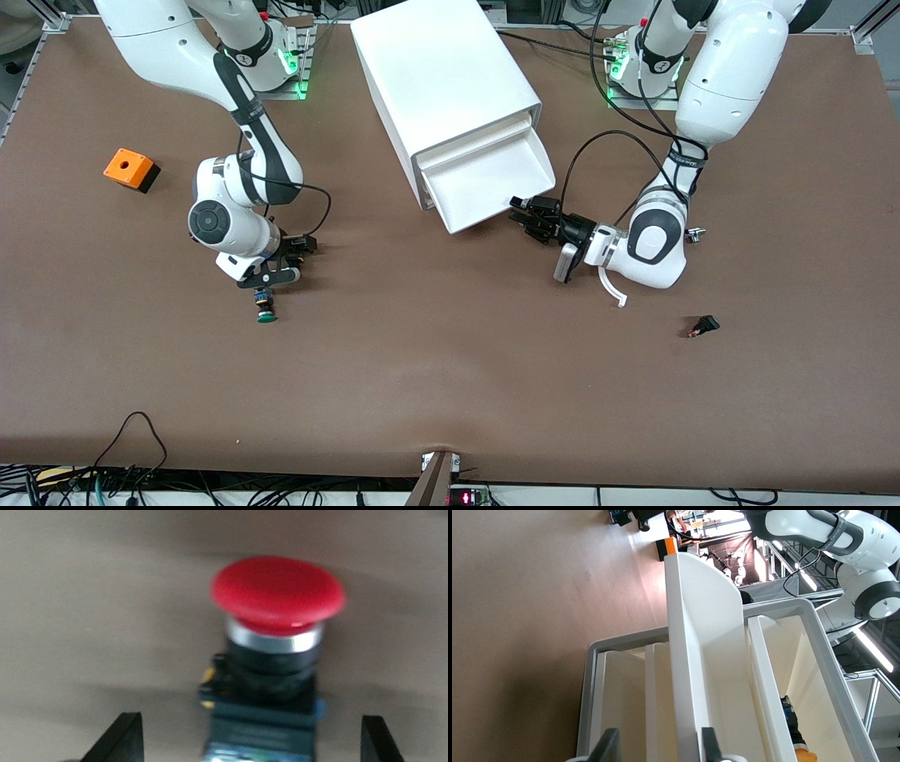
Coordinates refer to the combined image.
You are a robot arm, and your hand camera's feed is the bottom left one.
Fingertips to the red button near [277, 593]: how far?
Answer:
2.8 in
